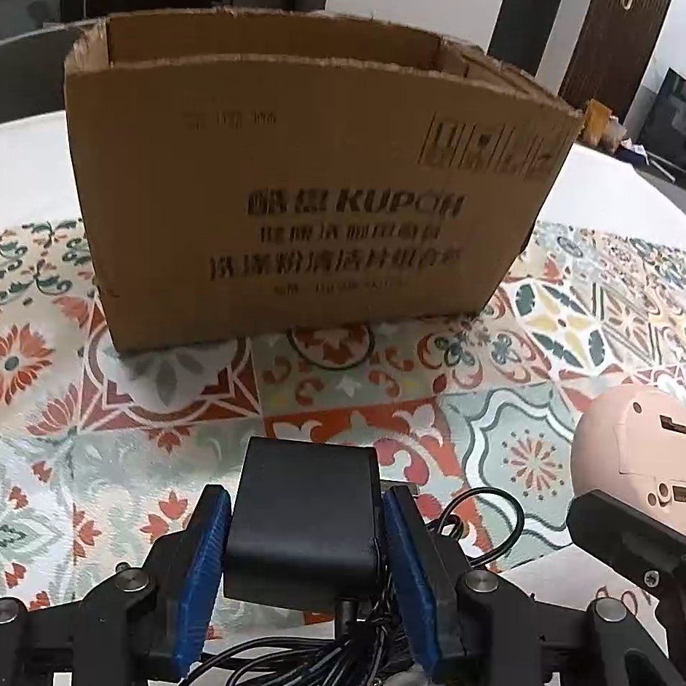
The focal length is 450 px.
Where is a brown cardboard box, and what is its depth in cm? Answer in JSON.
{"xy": [276, 170], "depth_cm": 15.7}
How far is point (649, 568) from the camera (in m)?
0.082
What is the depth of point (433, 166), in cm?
17.0
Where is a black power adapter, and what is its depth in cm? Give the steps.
Pixel: (300, 545)
Edge pixels: (232, 519), (376, 533)
Apparent size = √((376 - 232)² + (533 - 519)²) = 145 px
Physical size ≈ 3.7 cm
Depth = focal length · physical size / apparent size = 450 · 3.7 / 145 = 11.5 cm
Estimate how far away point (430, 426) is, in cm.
22.2
